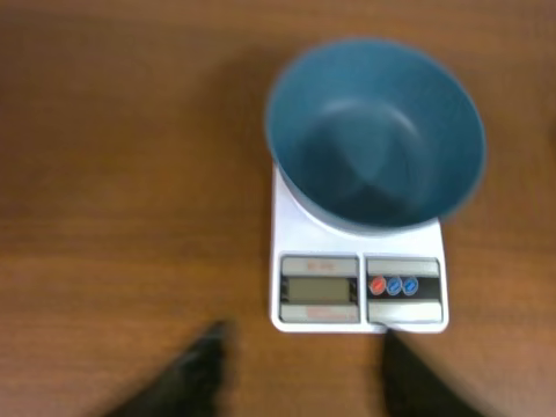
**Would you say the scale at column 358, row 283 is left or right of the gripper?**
right

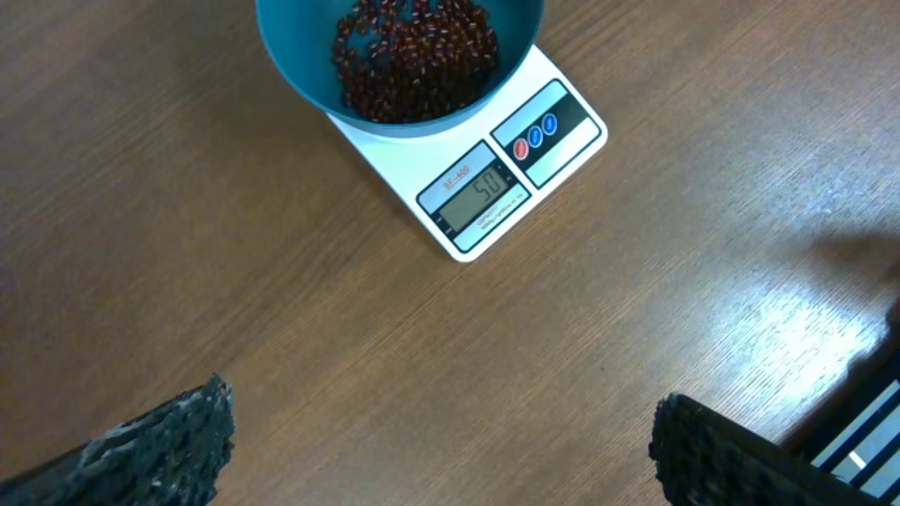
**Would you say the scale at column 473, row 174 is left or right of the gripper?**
right

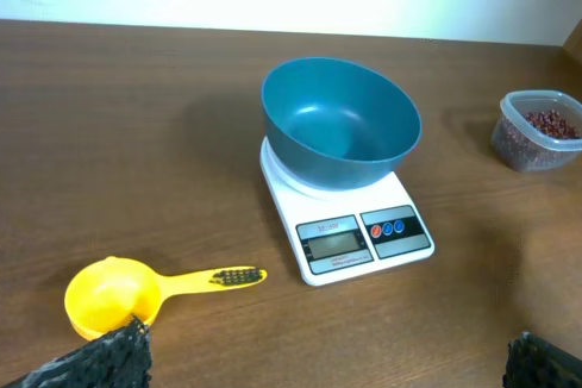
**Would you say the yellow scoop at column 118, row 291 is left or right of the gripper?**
left

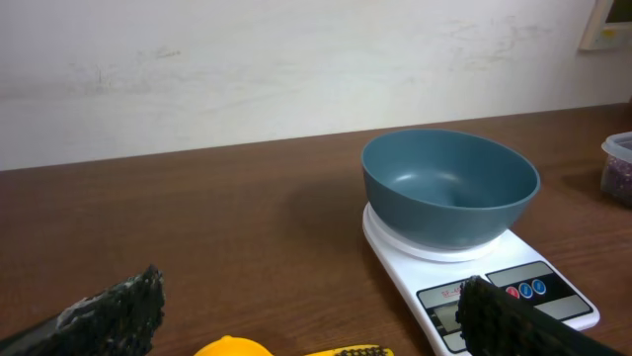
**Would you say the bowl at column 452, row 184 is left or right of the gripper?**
right

